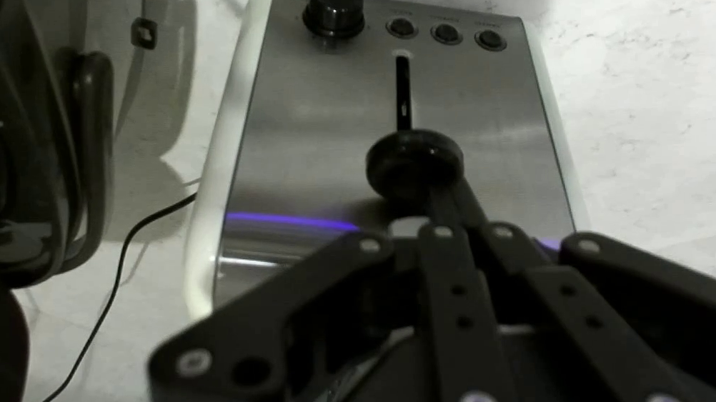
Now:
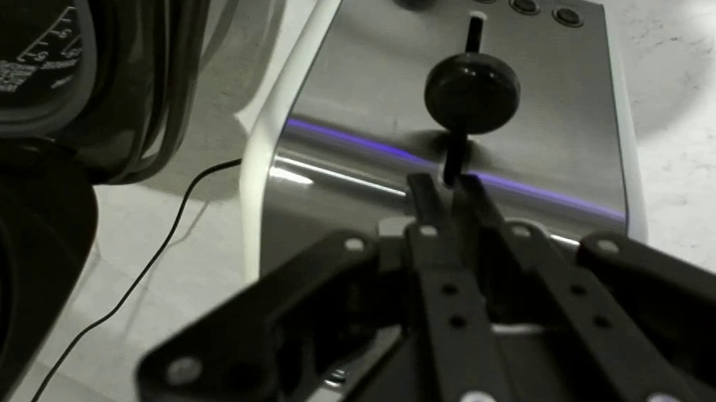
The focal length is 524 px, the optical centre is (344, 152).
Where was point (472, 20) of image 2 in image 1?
[398, 60]
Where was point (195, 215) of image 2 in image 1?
[136, 256]
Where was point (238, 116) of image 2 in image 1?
[164, 158]
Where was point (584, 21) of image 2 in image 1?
[506, 42]
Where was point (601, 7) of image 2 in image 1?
[519, 20]
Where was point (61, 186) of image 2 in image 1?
out of view
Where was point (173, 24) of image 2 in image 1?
[76, 126]
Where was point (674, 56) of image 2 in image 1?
[591, 50]
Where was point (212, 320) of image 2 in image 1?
on the gripper
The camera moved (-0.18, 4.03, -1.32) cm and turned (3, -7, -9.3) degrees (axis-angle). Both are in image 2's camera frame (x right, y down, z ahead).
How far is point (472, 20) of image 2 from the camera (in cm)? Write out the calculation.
In image 1: (398, 60)
Lens distortion: small
Without the rotation = (398, 60) rotated by (-3, 7, 9.3) degrees = (475, 102)
Disparity in y = 102 - 20 = 82 px
Pixels from centre = 102 - 152 = -50 px
Depth = (focal length · move down - pixels from centre · move ahead) / disparity = (524 · 4.03 - (-50) · (-1.32)) / 82 = (2111.72 - 66) / 82 = 2045.72 / 82 = 24.9 cm
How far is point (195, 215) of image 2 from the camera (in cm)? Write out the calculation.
In image 1: (136, 256)
Lens distortion: small
Without the rotation = (136, 256) rotated by (-3, 7, 9.3) degrees = (190, 251)
Disparity in y = 251 - 215 = 36 px
Pixels from centre = 251 - 152 = 99 px
Depth = (focal length · move down - pixels from centre · move ahead) / disparity = (524 · 4.03 - 99 · (-1.32)) / 36 = (2111.72 - (-130.68)) / 36 = 2242.4 / 36 = 62.3 cm
